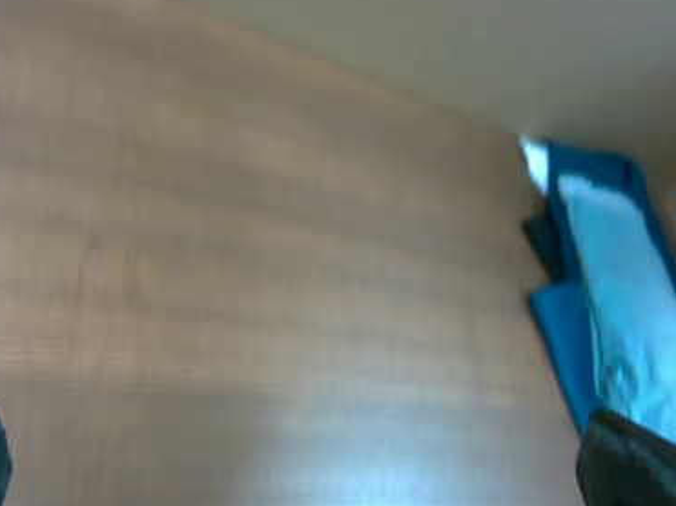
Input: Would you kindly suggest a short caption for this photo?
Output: Blue, fabric-like items lying at the side of a brown, wood-look surface.
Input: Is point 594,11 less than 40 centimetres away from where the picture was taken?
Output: Nope
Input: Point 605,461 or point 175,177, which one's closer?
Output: Point 605,461
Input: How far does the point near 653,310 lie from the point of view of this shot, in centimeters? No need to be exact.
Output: 72 centimetres
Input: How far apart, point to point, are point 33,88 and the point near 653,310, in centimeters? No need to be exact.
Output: 70 centimetres
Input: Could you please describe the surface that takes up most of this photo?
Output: It is a brown, wood-look surface with a soft shine near the bottom of the photo.
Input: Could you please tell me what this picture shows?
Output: This blurry picture shows a mostly bare brown, wood-look surface, with light and dark blue fabric-like items at the right and dark gripper parts at the lower edges.
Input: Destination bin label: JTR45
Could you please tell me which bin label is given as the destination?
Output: The destination bin label is JTR45.
